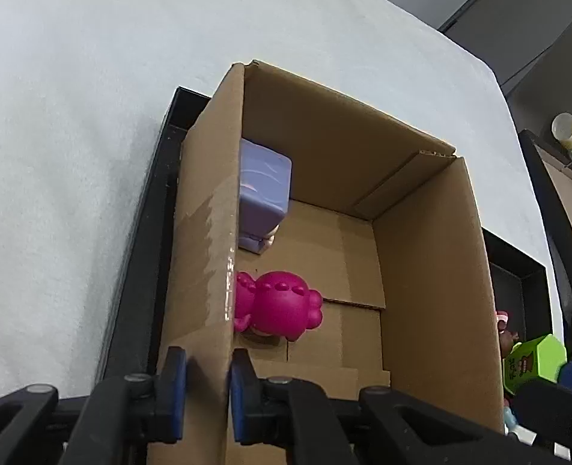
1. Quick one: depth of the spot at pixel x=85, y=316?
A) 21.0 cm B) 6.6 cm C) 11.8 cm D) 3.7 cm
A
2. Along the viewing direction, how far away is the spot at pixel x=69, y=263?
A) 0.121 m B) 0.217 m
B
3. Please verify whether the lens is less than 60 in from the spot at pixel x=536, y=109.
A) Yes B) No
A
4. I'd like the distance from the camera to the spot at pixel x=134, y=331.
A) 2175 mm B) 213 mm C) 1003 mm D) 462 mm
B
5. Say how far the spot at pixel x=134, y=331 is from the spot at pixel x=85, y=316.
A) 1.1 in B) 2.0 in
A
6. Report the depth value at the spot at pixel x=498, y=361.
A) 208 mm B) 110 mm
A
